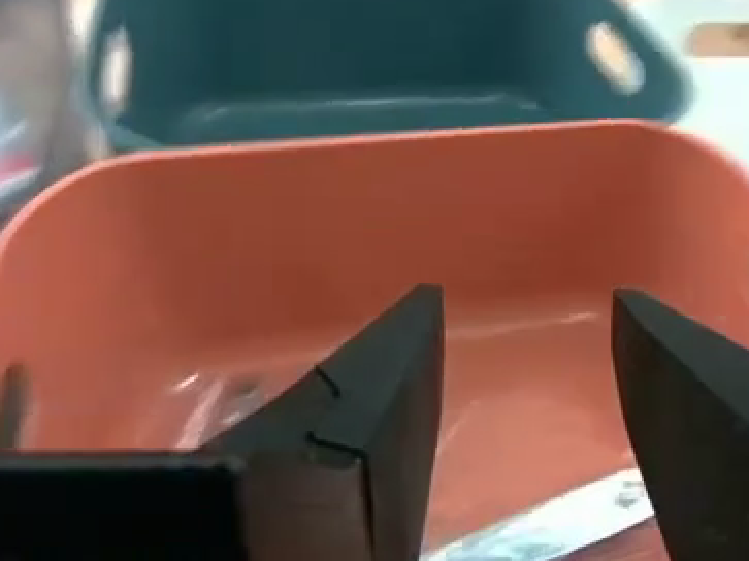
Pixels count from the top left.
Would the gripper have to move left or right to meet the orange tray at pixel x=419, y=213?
left
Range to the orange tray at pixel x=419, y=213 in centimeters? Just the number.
21.0
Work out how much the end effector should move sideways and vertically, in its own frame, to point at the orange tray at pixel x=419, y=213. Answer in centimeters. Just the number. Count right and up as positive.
-2.6, -2.1
